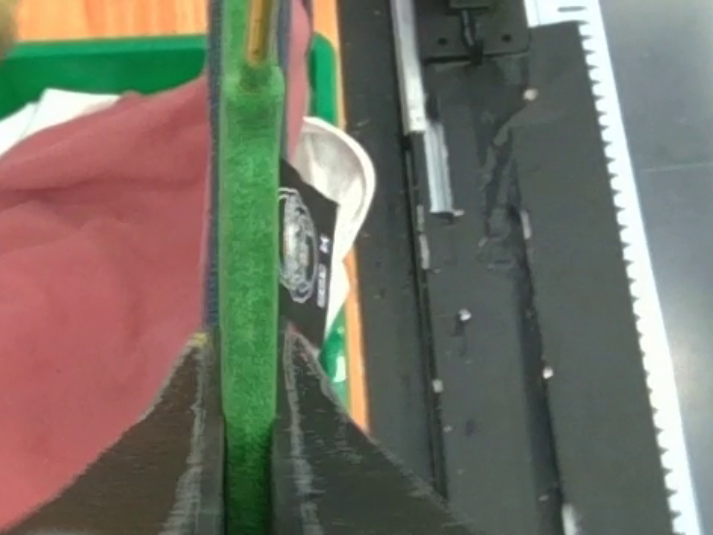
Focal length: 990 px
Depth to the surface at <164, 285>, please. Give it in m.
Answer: The depth is 0.45 metres.
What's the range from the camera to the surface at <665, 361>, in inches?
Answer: It's about 22 inches away.
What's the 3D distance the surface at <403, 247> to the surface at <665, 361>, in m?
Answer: Best guess: 0.16 metres.
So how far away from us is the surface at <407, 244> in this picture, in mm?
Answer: Looks like 599 millimetres.
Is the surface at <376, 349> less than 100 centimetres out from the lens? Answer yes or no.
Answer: yes
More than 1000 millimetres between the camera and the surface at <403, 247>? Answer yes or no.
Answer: no
